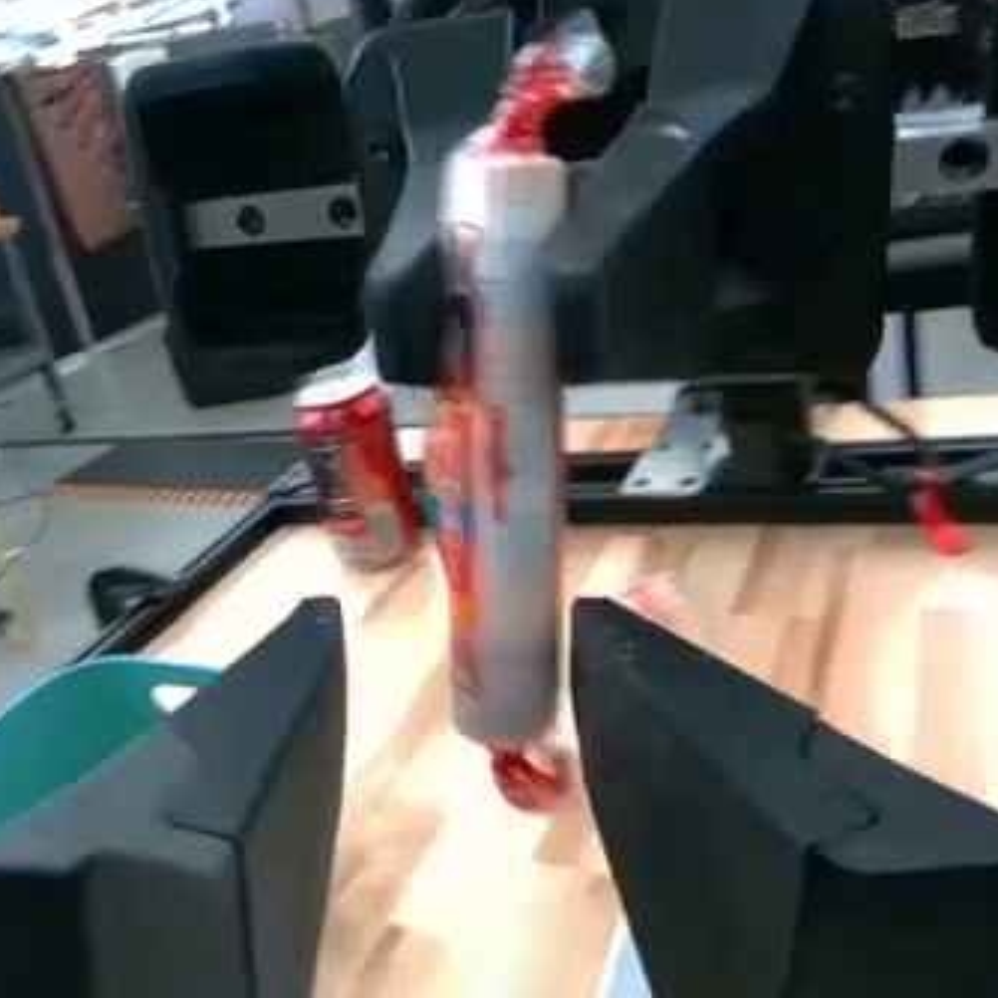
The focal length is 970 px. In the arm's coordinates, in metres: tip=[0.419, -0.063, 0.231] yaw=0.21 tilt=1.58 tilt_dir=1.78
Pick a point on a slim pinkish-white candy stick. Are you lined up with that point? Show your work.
Slim pinkish-white candy stick: pixel (500, 461)
Where the gripper would land if lowered vertically: (462, 637)
Gap right in the picture ≈ 0.007 m
Gap up in the picture ≈ -0.006 m (measured parallel to the ground, though from here the point appears above the landing spot)
Picture right, in the arm's axes = (cos(yaw), sin(yaw)) = (cos(0.21), sin(0.21)) = (0.978, 0.208)
Picture up, in the arm's axes = (-sin(yaw), cos(yaw)) = (-0.208, 0.978)
Move = gap right * picture right + gap up * picture up = 0.007 * (0.978, 0.208) + (-0.006) * (-0.208, 0.978) = (0.008, -0.004) m
New position = tip + move = (0.419, -0.063) + (0.008, -0.004) = (0.427, -0.067) m
Distance to move = sqrt(0.008^2 + (-0.004)^2) = 0.009 m
Lined up (within 0.02 m)? 0.009 < 0.02, so yes
